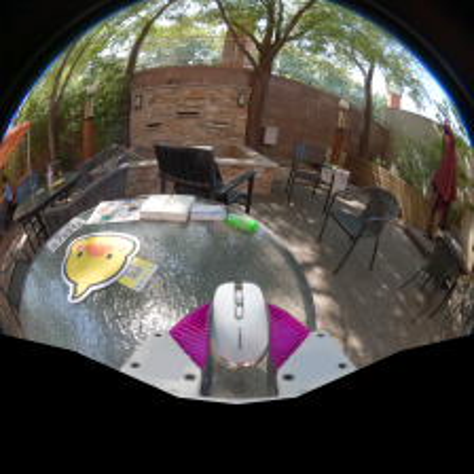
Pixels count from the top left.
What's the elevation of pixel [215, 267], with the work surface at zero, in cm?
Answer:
0.0 centimetres
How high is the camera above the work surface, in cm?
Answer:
28.1 centimetres
